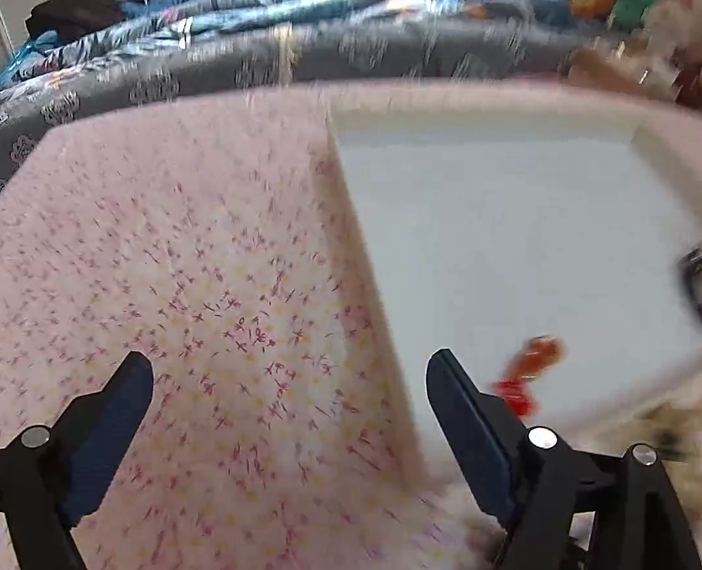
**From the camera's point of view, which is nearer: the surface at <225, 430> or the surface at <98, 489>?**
the surface at <98, 489>

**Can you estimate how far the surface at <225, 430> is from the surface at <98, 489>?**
approximately 10.0 cm

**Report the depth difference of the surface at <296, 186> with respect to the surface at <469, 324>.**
approximately 6.6 cm

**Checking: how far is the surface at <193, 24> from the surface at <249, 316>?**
approximately 126.1 cm

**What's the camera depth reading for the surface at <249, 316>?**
approximately 20.1 cm

